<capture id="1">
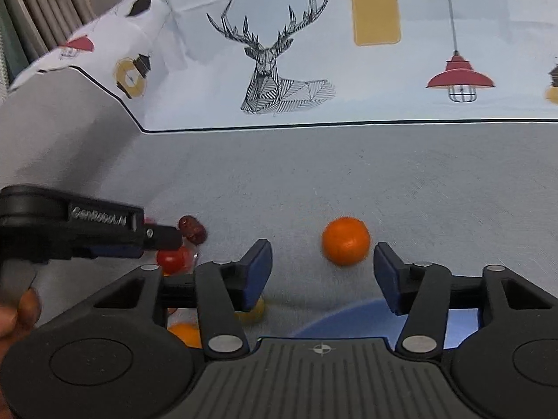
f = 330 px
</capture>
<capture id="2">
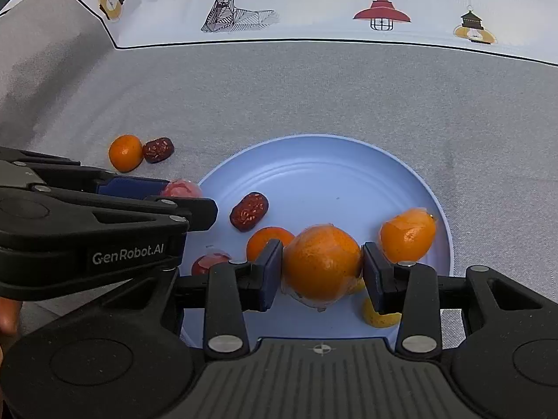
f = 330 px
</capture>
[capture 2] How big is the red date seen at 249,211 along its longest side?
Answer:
3.3 cm
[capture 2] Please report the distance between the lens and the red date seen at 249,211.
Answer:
24.3 cm
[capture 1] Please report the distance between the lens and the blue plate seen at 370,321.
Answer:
18.6 cm
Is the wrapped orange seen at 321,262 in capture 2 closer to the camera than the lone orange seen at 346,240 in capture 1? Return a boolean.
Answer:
True
